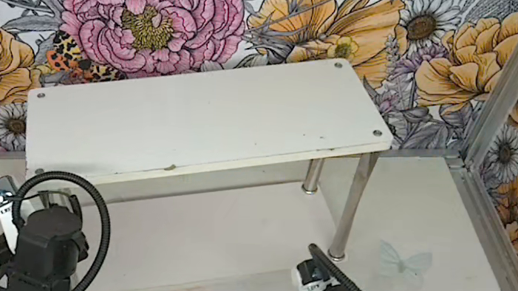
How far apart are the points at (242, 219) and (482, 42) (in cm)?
58.0
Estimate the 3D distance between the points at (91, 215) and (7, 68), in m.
0.339
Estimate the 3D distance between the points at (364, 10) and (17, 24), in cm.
63.3
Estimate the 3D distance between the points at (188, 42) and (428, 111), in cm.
54.5
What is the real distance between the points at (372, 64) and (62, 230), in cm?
77.4
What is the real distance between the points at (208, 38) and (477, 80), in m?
0.561
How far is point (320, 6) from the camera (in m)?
1.006
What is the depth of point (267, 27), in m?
1.036
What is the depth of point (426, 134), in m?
1.255
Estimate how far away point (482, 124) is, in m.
1.200
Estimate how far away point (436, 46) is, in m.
1.075
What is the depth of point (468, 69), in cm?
112.1
